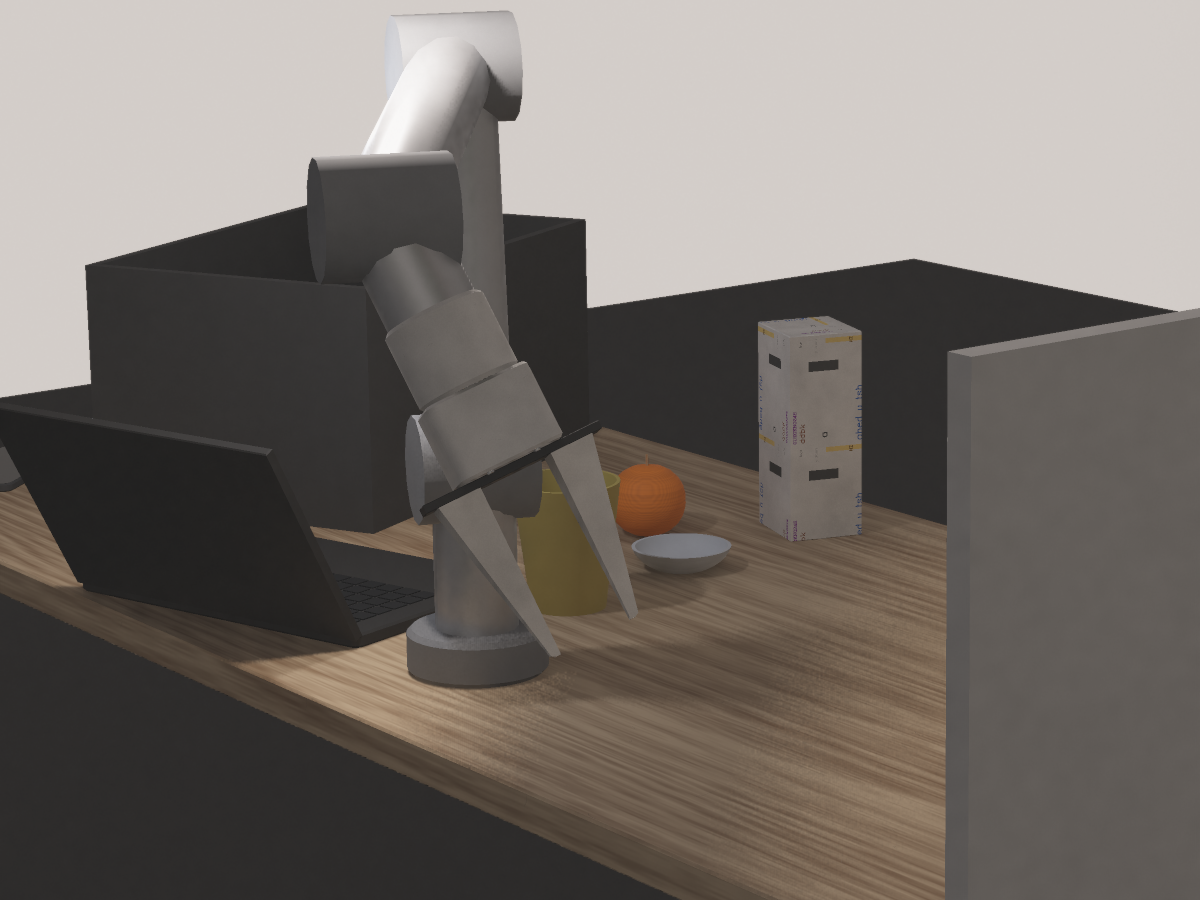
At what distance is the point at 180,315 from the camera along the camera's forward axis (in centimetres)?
321.5

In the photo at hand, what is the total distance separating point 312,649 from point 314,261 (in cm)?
53.5

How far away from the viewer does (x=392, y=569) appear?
2.998 meters

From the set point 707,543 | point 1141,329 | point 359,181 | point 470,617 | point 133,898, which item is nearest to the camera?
point 1141,329

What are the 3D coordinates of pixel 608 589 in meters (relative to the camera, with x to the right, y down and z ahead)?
(0.007, 0.116, 2.970)

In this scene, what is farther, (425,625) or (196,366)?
(196,366)

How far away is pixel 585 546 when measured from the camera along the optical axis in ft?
9.431

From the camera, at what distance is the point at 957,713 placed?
2058 millimetres

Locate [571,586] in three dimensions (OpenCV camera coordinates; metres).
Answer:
(-0.023, 0.110, 2.883)

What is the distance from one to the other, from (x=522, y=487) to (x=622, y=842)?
394 mm

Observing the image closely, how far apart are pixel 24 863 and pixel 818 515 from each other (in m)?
2.199

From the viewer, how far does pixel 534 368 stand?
3395mm

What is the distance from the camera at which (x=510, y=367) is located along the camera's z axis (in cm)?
231.8

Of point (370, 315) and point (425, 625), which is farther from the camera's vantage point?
point (370, 315)

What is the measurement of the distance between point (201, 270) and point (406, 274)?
44.07 inches

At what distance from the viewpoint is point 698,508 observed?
10.613 feet

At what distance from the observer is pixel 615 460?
342.5 cm

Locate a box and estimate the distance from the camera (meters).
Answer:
(810, 428), 3.095 meters
